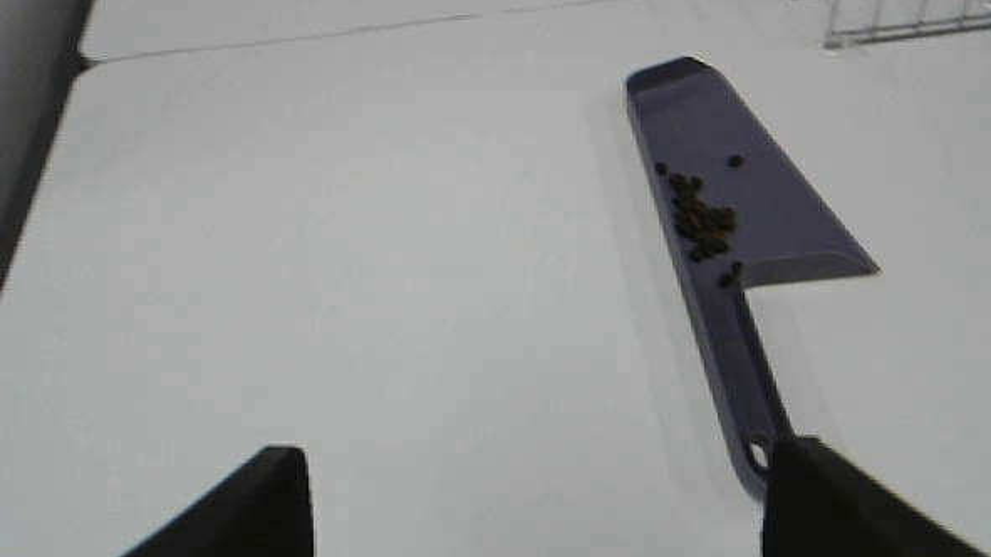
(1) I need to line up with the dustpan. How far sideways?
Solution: right: 16.3 centimetres
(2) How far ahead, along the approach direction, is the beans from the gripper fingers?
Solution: 39.0 centimetres
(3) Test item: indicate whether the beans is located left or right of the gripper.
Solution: right
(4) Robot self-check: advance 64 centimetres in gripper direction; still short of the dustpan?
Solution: nope
